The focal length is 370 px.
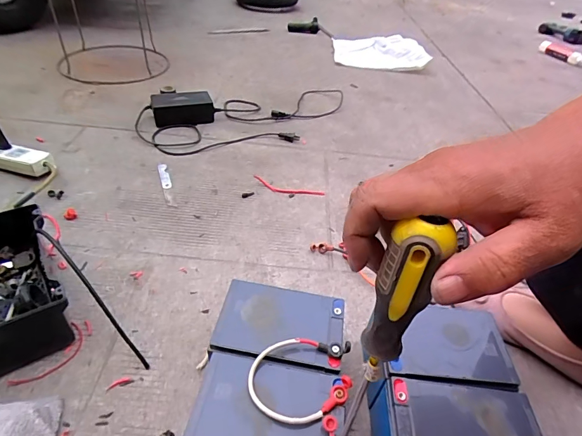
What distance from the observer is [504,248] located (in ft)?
0.55

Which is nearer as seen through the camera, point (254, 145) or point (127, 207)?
point (127, 207)

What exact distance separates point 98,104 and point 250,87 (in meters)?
0.44

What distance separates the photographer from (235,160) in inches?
33.68

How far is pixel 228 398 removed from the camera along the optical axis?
1.201 feet

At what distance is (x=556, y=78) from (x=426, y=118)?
2.729 ft

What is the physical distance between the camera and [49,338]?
1.601ft

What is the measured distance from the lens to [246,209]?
73.4cm

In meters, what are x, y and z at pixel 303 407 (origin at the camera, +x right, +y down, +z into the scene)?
(0.013, 0.193, 0.376)

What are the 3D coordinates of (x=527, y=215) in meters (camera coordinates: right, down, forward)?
(0.111, -0.001, 0.173)

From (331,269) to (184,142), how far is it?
19.57 inches

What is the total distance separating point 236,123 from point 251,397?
2.448ft

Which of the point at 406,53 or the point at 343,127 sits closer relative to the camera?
the point at 343,127

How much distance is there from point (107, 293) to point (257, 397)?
322 millimetres

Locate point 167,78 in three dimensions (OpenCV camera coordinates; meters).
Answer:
(-0.417, -0.473, 1.245)

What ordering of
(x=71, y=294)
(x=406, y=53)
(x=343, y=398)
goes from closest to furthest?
(x=343, y=398), (x=71, y=294), (x=406, y=53)

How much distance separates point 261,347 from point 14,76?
4.075 feet

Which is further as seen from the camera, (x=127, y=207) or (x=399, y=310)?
(x=127, y=207)

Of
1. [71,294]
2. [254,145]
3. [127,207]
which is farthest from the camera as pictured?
[254,145]

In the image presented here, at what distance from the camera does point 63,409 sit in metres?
0.43

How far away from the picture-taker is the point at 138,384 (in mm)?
467

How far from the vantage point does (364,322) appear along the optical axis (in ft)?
1.84

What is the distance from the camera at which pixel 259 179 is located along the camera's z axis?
788mm
